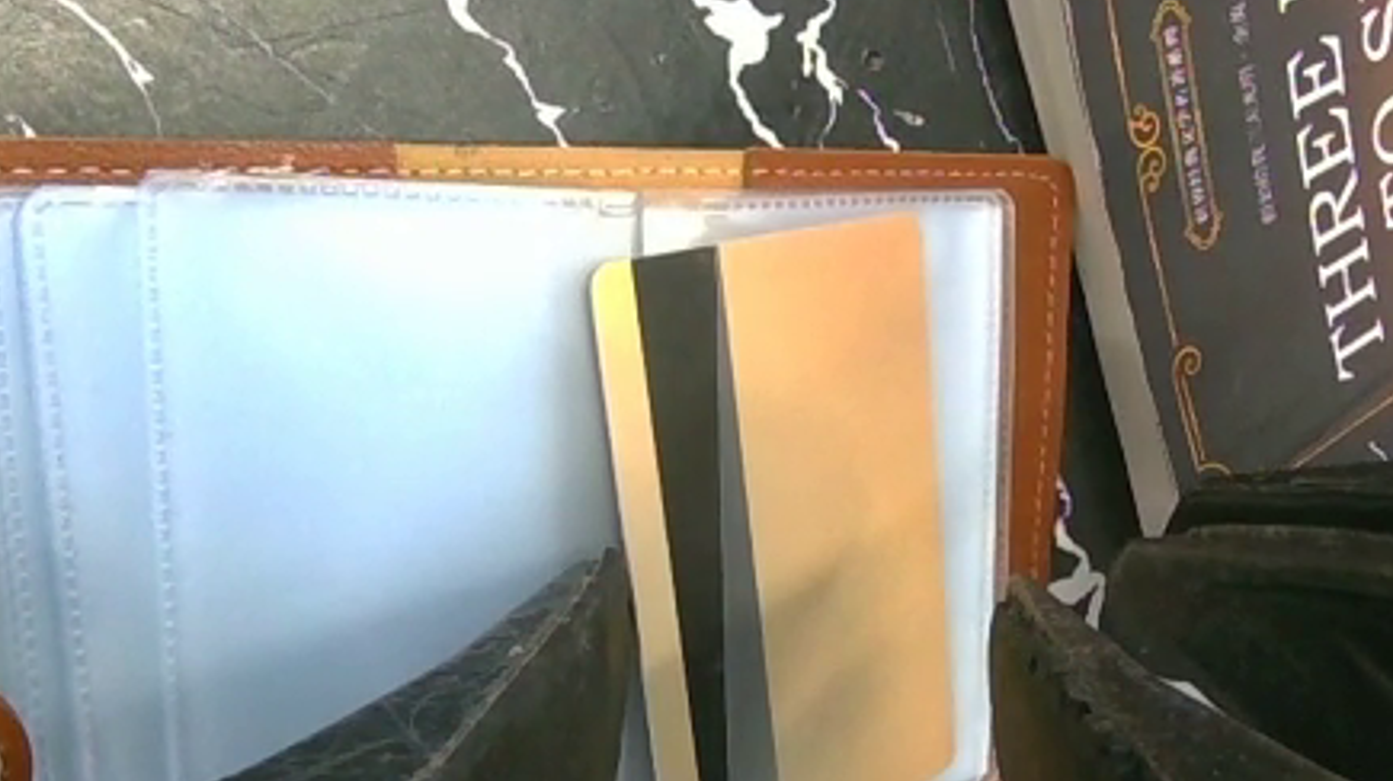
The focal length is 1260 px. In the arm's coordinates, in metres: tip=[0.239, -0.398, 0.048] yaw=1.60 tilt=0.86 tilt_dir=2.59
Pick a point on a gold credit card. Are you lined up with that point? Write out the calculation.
Gold credit card: pixel (837, 516)
Going straight down, the gripper lands at: (744, 575)
Gap right in the image ~ 0.015 m
Gap up in the image ~ 0.005 m
Image right, in the arm's axes = (cos(yaw), sin(yaw)) = (cos(1.60), sin(1.60)) = (-0.029, 1.000)
Image up, in the arm's axes = (-sin(yaw), cos(yaw)) = (-1.000, -0.029)
Move = gap right * image right + gap up * image up = 0.015 * (-0.029, 1.000) + 0.005 * (-1.000, -0.029) = (-0.005, 0.015) m
Target = tip + move = (0.239, -0.398) + (-0.005, 0.015) = (0.234, -0.383) m
Distance to move = sqrt((-0.005)**2 + 0.015**2) = 0.016 m
Lined up (within 0.02 m)? 0.016 < 0.02, so yes
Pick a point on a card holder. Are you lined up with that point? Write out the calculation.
Card holder: pixel (363, 436)
Going straight down, the gripper lands at: (744, 575)
Gap right in the image ~ -0.045 m
Gap up in the image ~ 0.021 m
Image right, in the arm's axes = (cos(yaw), sin(yaw)) = (cos(1.60), sin(1.60)) = (-0.029, 1.000)
Image up, in the arm's axes = (-sin(yaw), cos(yaw)) = (-1.000, -0.029)
Move = gap right * image right + gap up * image up = -0.045 * (-0.029, 1.000) + 0.021 * (-1.000, -0.029) = (-0.020, -0.046) m
Target = tip + move = (0.239, -0.398) + (-0.020, -0.046) = (0.219, -0.444) m
Distance to move = sqrt((-0.020)**2 + (-0.046)**2) = 0.050 m
Lined up (within 0.02 m)? 0.050 >= 0.02, so no
